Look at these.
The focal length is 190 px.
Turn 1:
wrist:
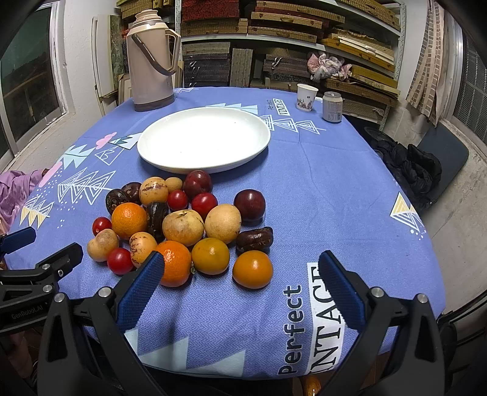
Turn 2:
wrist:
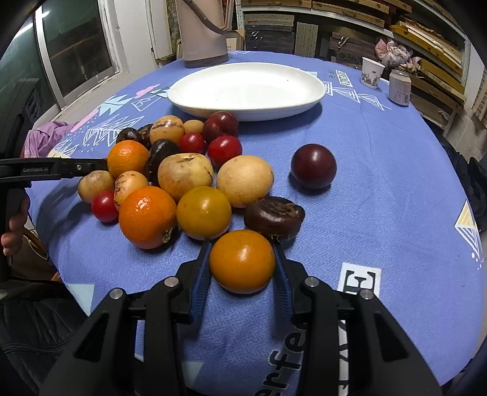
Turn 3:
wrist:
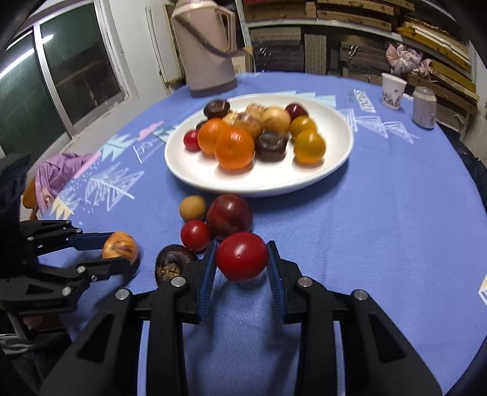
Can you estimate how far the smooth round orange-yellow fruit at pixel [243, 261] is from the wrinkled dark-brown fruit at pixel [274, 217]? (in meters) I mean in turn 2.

0.033

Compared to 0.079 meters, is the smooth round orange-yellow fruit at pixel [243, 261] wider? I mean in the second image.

No

